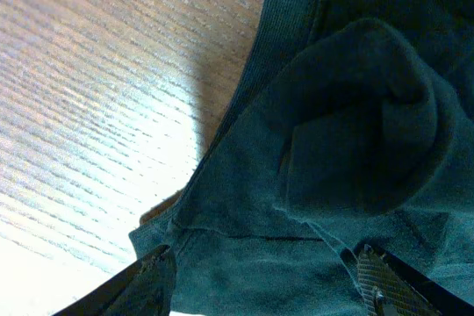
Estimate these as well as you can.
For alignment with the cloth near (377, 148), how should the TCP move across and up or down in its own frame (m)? Go 0.038 m to the right and 0.033 m up.
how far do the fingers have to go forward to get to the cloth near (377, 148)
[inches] Around 0.7 in to go.
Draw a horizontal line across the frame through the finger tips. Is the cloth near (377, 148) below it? No.
